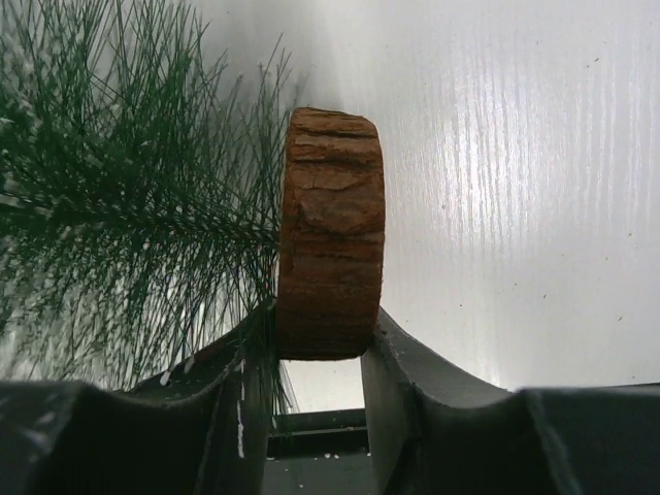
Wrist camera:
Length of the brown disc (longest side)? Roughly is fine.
3 inches
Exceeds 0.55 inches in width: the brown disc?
yes
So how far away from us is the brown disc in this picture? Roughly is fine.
4 inches
